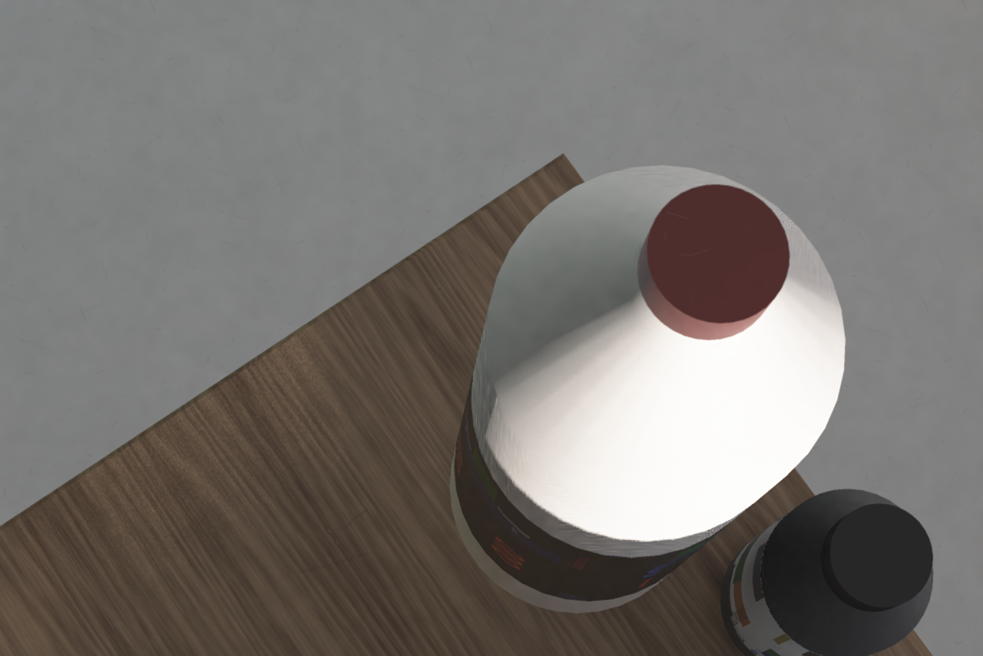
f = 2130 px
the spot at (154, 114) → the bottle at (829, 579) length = 1091 mm
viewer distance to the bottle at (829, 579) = 620 mm
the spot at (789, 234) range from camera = 512 mm
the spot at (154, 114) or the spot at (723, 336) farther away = The spot at (154, 114)
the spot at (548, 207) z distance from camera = 525 mm
